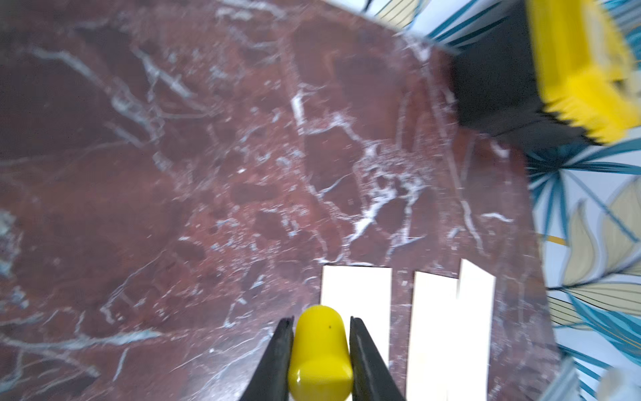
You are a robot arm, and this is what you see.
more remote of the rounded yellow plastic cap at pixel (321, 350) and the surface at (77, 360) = The surface at (77, 360)
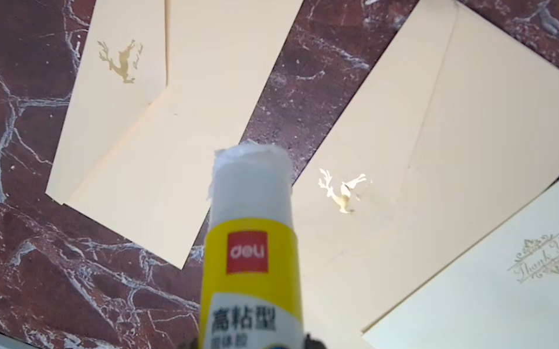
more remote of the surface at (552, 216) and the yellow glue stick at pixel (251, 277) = The surface at (552, 216)
